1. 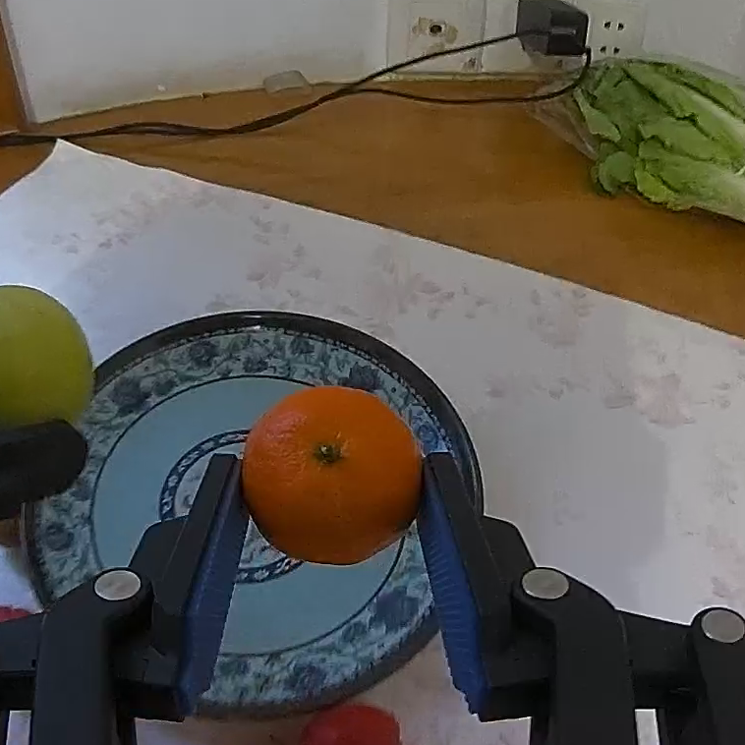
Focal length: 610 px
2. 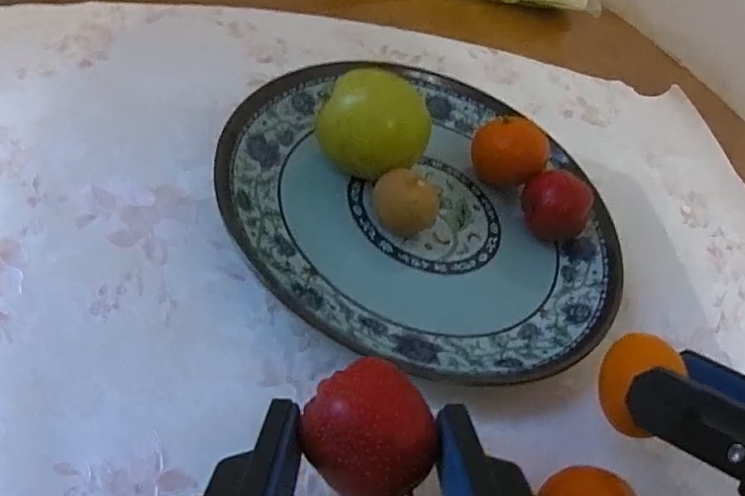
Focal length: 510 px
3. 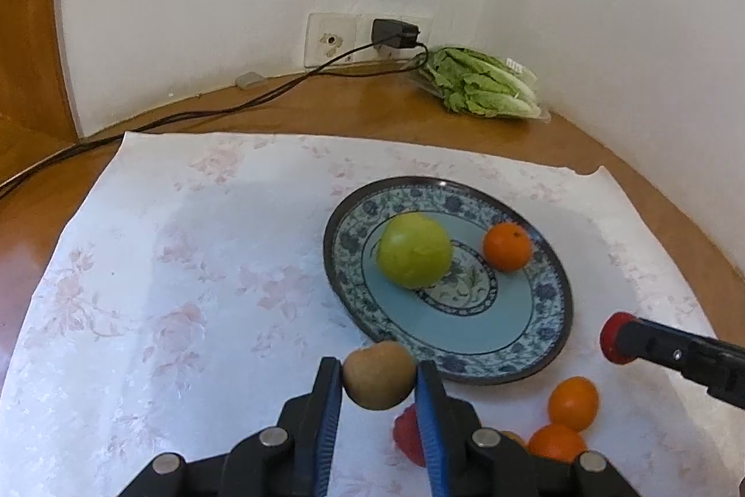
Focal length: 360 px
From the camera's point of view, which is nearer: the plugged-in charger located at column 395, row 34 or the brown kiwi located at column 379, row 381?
the brown kiwi
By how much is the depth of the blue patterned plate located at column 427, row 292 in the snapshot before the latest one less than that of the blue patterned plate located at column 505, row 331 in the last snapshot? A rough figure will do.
29 mm
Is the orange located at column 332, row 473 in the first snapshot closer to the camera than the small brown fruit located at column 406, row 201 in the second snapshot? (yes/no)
yes
